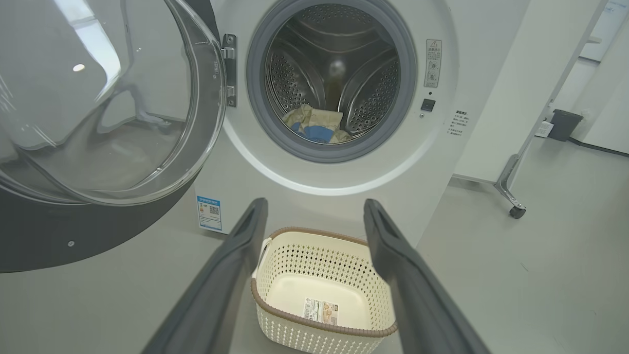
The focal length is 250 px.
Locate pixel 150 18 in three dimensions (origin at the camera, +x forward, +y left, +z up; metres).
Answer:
(0.274, 0.186, 0.180)

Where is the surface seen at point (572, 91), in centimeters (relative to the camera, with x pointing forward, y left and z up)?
(288.5, -310.9, 102.5)

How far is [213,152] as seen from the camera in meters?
0.571

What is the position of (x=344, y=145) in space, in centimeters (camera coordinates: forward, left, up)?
(55.1, -6.6, 6.9)

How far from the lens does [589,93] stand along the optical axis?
2.782 m

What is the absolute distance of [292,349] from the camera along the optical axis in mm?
496

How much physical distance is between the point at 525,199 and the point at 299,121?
4.169 feet

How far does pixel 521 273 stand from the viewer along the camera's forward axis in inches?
31.00

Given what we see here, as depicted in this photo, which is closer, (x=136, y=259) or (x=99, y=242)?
(x=99, y=242)

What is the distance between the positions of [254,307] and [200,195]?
0.299m

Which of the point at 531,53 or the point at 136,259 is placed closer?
the point at 136,259

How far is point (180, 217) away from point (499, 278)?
38.72 inches

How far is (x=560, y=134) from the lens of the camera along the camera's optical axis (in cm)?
281.7

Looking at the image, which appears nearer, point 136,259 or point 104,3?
point 104,3

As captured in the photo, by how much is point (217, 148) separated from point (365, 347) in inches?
19.23

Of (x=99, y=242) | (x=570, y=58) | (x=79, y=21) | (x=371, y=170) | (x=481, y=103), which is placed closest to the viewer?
(x=79, y=21)

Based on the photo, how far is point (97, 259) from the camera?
0.600 metres

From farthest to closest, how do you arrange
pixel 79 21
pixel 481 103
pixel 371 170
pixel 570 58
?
1. pixel 570 58
2. pixel 371 170
3. pixel 481 103
4. pixel 79 21

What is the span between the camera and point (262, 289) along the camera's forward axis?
519 mm

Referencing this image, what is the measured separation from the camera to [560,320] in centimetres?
64.9

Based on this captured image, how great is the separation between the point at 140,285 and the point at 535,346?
0.926 m

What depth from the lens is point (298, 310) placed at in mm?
563

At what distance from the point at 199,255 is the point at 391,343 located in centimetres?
50.0
